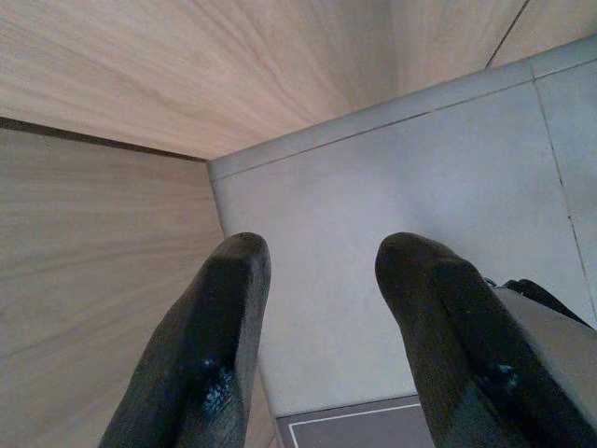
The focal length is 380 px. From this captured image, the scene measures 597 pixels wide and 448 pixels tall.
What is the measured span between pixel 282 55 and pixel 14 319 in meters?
0.341

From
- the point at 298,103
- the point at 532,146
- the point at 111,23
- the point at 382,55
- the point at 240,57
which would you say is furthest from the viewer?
the point at 532,146

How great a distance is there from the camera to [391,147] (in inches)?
26.14

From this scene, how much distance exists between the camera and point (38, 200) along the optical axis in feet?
1.239

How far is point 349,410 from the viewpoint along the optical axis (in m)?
0.748

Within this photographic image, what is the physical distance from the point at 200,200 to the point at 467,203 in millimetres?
467

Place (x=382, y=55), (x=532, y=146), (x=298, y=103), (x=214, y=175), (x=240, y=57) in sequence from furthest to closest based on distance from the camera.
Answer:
(x=214, y=175)
(x=532, y=146)
(x=298, y=103)
(x=382, y=55)
(x=240, y=57)

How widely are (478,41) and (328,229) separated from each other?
1.241 ft

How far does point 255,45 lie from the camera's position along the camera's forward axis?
324 millimetres

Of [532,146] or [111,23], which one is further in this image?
[532,146]

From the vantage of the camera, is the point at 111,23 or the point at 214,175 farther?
the point at 214,175

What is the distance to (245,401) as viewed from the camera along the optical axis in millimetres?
68

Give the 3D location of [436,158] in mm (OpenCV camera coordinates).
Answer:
(230, -112, 648)

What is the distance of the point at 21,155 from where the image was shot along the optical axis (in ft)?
1.210

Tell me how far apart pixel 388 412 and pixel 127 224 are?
0.584m

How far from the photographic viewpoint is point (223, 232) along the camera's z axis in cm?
75.3

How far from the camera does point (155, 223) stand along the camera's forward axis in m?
0.541

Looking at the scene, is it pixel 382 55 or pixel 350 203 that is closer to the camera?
pixel 382 55

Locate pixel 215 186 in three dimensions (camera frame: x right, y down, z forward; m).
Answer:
(-0.171, -0.075, 0.758)

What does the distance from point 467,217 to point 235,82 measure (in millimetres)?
451

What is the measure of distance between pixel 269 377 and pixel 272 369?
2.1 centimetres

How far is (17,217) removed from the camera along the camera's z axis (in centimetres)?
35.5

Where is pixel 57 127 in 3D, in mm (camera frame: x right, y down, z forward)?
(-250, -98, 386)
